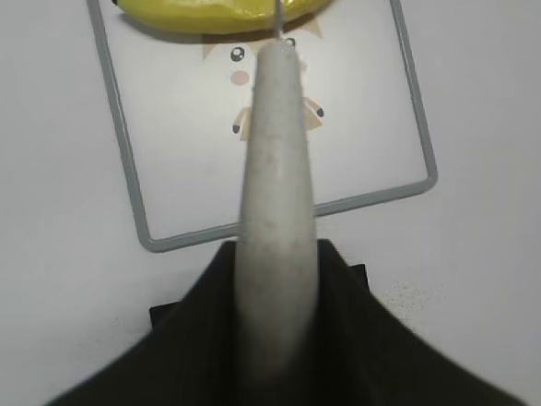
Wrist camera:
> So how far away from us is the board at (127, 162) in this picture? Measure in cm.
about 32.0 centimetres
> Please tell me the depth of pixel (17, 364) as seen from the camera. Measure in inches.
about 12.6 inches
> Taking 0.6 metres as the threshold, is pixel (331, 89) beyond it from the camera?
no
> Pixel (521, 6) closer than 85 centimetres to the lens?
yes
